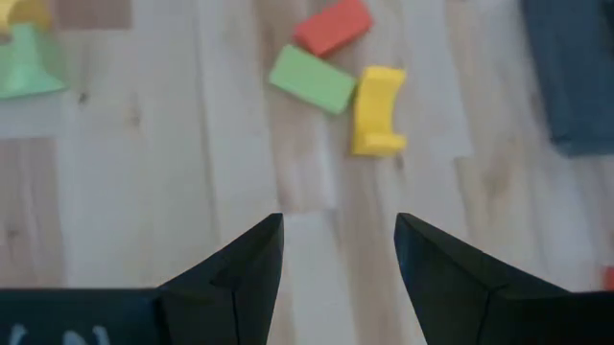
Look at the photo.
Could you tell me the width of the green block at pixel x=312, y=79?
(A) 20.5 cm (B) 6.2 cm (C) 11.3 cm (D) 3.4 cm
D
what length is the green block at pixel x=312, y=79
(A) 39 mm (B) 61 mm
B
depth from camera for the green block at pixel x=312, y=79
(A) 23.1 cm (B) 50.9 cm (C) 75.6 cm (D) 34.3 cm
A
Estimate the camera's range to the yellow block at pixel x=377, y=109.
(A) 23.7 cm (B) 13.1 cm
A
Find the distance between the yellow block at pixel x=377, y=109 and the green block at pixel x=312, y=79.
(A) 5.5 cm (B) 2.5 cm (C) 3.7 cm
A
